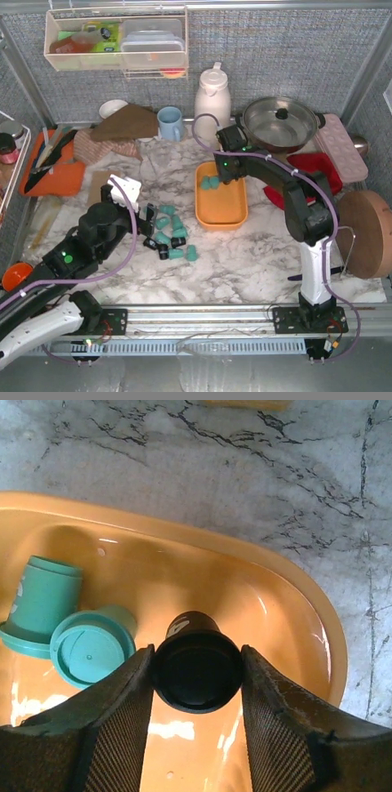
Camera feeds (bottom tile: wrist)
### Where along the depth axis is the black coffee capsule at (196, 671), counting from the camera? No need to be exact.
It's roughly 0.13 m from the lens.

